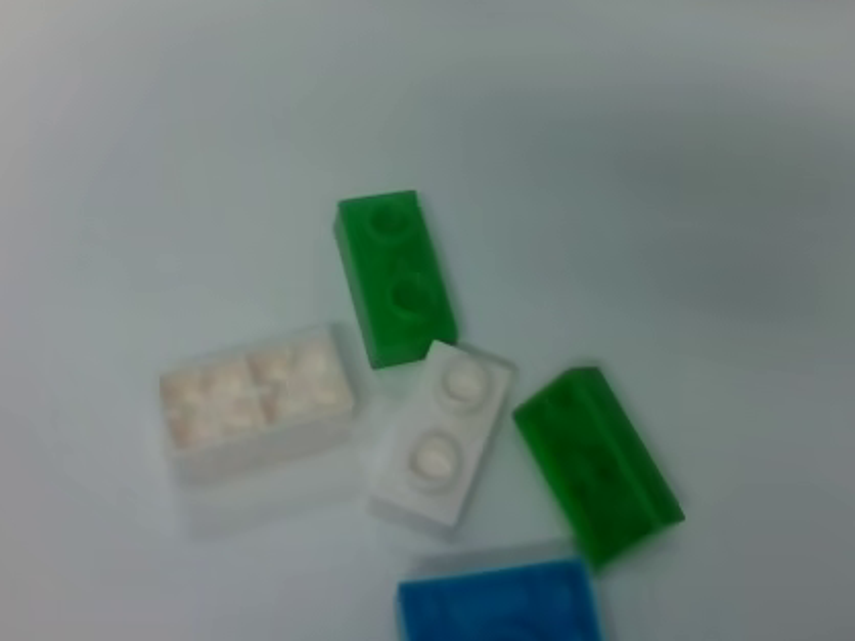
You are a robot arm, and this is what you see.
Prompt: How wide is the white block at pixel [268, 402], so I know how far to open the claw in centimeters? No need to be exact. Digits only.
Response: 2

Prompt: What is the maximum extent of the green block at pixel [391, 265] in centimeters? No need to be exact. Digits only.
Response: 3

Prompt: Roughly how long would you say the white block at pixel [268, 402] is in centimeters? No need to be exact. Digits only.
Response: 3

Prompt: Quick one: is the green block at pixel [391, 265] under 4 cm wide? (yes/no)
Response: Yes.

